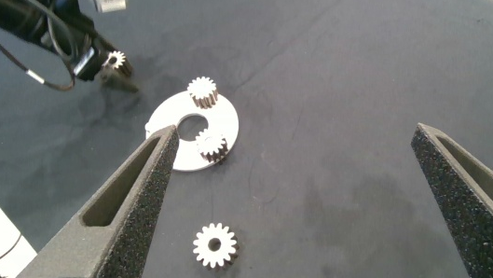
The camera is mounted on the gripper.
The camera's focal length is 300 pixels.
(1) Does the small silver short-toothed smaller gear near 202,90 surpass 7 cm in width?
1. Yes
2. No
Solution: 2. No
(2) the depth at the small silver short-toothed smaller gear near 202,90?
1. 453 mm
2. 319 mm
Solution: 1. 453 mm
